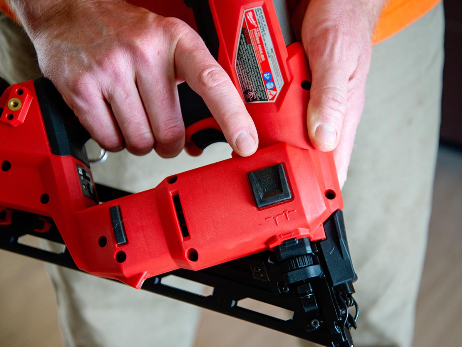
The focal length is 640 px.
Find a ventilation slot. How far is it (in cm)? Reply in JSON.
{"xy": [180, 216], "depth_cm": 42.8}
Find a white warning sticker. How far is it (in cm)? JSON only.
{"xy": [257, 59], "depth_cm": 45.3}
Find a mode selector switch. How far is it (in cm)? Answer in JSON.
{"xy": [270, 186], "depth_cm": 41.8}
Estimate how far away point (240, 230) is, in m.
0.417
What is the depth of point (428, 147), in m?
0.646
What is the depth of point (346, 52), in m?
0.459
